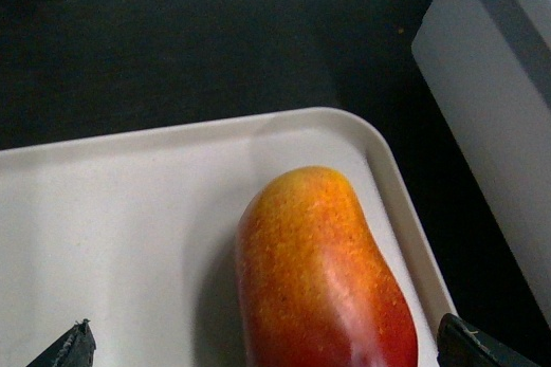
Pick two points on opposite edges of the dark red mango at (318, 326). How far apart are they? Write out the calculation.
Actual size ≈ 5.5 cm
Edge pixels: (244, 335), (410, 315)
Size in the image = √((410 - 244)² + (335 - 315)²) = 167 px
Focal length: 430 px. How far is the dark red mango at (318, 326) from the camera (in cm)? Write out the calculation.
Depth = focal length × actual size / size in the image = 430 × 5.5 / 167 = 14.2 cm
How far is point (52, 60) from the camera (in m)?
0.258
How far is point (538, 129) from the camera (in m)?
0.147
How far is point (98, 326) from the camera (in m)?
0.188
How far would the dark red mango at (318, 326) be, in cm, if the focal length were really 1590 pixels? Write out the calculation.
Depth = focal length × actual size / size in the image = 1590 × 5.5 / 167 = 52.4 cm
